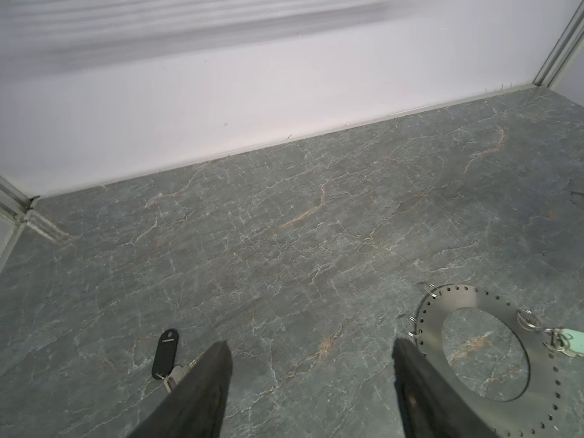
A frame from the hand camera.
Q1. What distance separates the surface at x=445, y=234 from the camera?
[A] 16.1 cm [B] 34.4 cm
A1. B

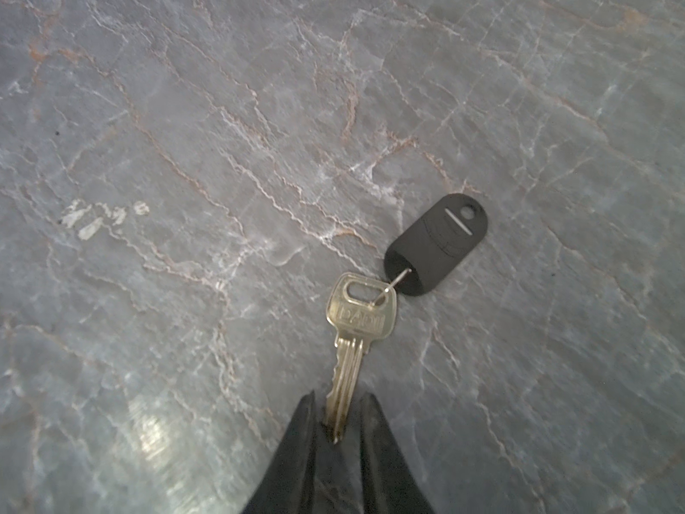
Q2. What distance separates the surface at x=364, y=273 from the camera?
[A] 23.8 cm [B] 16.4 cm [C] 11.3 cm
A2. C

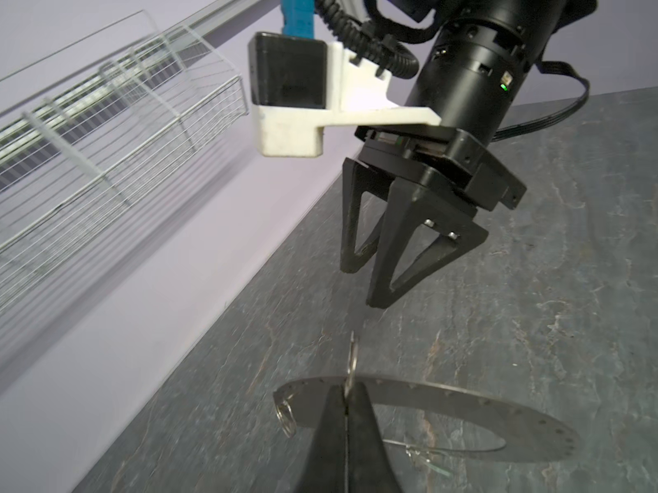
Q3. What distance separates the surface at x=631, y=329 from the camera?
[A] 10.3 cm [B] 24.9 cm [C] 16.0 cm [D] 38.7 cm
A3. B

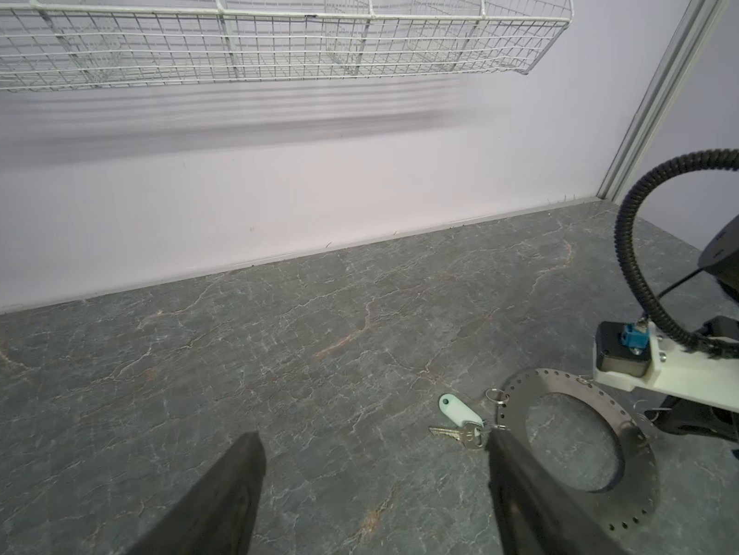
Q4. What distance separates the surface at x=124, y=180 from the camera?
[A] 40.7 cm [B] 28.9 cm [C] 20.5 cm
A4. A

